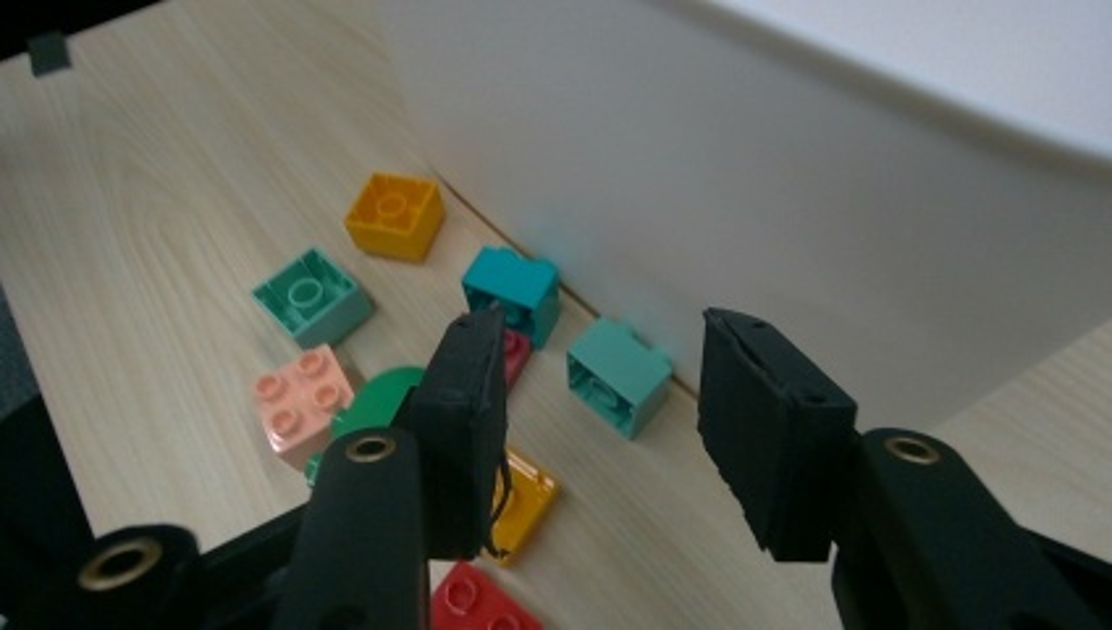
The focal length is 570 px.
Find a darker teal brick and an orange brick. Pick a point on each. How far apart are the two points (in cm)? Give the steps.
Darker teal brick: pixel (510, 292), depth ≈ 20.8 cm
Orange brick: pixel (397, 216), depth ≈ 24.6 cm
Difference in the image plane ≈ 6.2 cm
Depth difference = 24.6 - 20.8 = 3.8 cm
Straight-line distance = √(difference in the image plane² + depth difference²) = √(6.2² + 3.8²) = 7.3 cm
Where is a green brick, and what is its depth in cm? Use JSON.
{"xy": [313, 295], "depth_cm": 23.2}
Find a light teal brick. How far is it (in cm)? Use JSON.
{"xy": [622, 376], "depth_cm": 18.7}
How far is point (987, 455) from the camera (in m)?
0.200
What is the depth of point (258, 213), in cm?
27.8
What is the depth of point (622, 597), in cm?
18.0
